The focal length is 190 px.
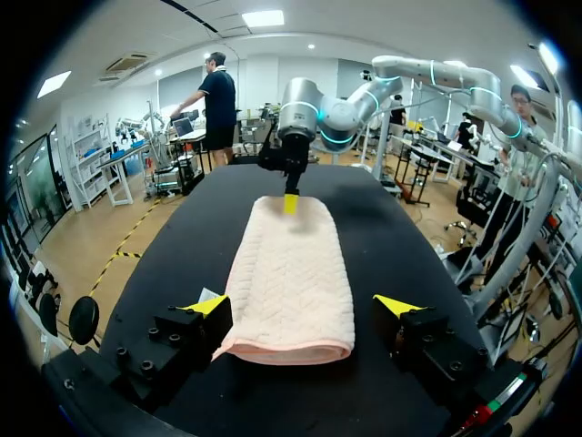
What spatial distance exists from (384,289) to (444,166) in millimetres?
4545

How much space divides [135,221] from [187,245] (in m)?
1.969

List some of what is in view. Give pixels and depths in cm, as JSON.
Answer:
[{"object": "towel", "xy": [291, 274], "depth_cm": 28.5}]

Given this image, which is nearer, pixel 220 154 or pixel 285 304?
pixel 285 304

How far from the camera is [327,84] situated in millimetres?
3551

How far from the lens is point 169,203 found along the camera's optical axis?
1875mm

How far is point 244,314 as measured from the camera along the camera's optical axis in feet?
0.721

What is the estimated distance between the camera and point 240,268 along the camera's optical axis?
0.292 meters

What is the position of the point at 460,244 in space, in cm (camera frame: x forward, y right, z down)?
(148.9, 169.4, 19.5)

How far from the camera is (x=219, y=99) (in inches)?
53.60

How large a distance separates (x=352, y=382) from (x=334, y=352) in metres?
0.055

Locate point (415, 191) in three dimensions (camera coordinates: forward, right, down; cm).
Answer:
(233.3, 163.3, -48.1)

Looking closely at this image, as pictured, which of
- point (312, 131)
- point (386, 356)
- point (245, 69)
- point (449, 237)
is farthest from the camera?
point (245, 69)

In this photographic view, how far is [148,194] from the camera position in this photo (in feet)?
6.770

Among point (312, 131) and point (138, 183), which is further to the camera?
point (138, 183)

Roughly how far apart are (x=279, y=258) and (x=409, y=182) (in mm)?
2888

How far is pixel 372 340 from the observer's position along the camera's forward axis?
224 millimetres

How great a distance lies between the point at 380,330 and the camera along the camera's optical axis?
0.086 m
